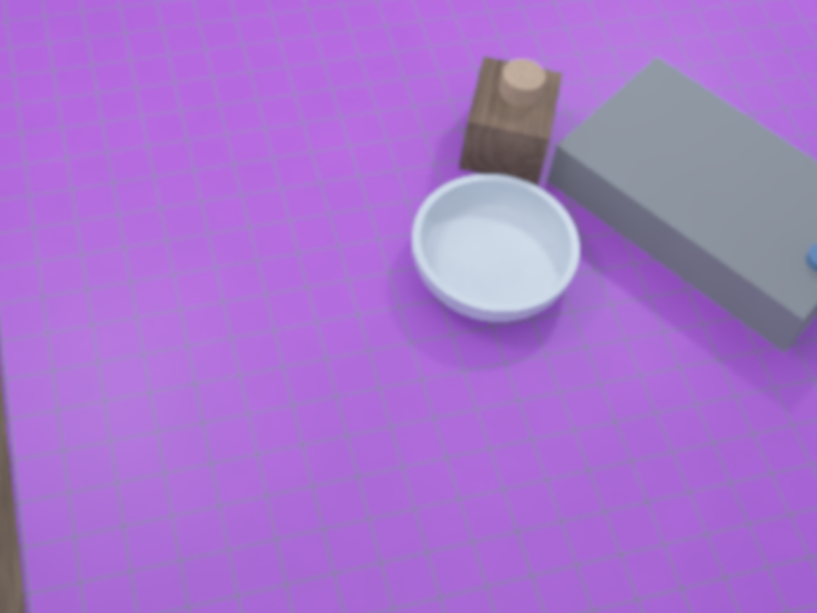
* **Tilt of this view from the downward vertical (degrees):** 33
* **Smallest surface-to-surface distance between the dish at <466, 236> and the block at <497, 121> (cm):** 1.8
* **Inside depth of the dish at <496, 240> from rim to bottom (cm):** 2.0
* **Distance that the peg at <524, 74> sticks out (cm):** 1.7
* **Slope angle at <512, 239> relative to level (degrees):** 0
